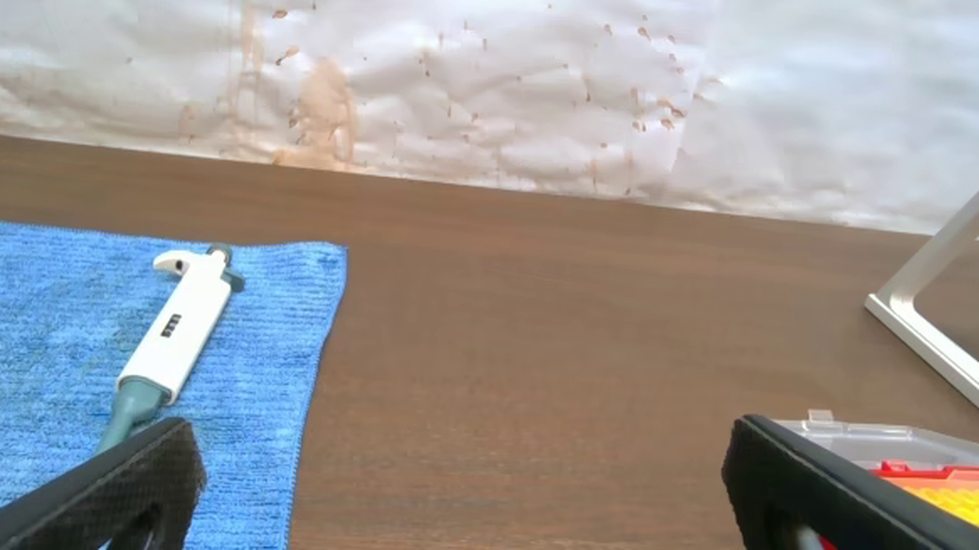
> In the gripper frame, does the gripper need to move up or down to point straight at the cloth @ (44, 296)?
Shift down.
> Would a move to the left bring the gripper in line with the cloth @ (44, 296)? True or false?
true
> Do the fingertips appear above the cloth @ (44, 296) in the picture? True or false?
False.
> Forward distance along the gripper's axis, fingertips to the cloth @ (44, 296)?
Estimated 22.5 cm.
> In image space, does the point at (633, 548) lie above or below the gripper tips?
The point at (633, 548) appears below the gripper tips in the shot.
